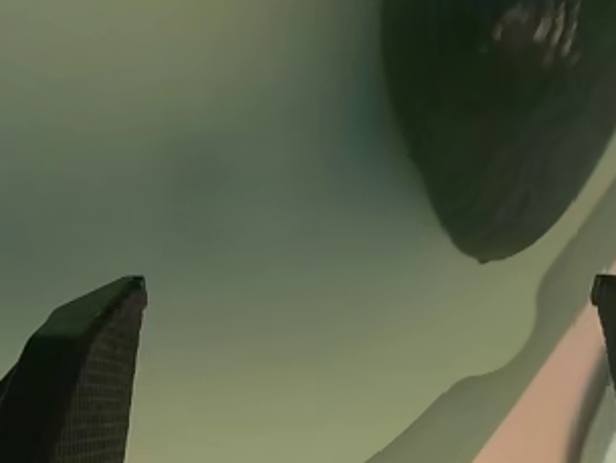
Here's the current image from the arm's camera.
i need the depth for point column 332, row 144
Somewhere near 202 millimetres.

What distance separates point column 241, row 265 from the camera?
I'd say 200 millimetres.

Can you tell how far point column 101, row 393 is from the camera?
Point column 101, row 393 sits about 102 millimetres away.

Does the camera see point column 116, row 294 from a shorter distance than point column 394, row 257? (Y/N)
Y

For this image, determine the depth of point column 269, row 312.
Approximately 206 millimetres.

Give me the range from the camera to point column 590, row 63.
That's 189 millimetres.

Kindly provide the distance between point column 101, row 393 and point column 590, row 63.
Somewhere around 142 millimetres.

